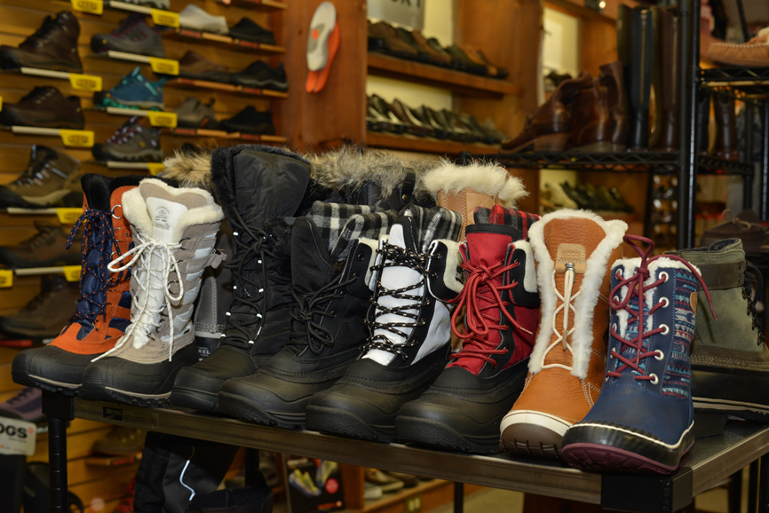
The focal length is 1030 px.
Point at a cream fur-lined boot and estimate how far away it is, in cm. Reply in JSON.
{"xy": [566, 328], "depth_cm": 119.5}
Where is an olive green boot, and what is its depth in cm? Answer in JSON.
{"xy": [728, 340], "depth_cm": 126.6}
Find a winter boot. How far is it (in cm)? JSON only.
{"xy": [249, 266], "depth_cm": 141.7}
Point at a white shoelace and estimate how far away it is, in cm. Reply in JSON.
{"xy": [150, 286], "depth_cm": 144.1}
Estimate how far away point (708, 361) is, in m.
1.259
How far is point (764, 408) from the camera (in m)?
1.268
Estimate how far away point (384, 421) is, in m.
1.225
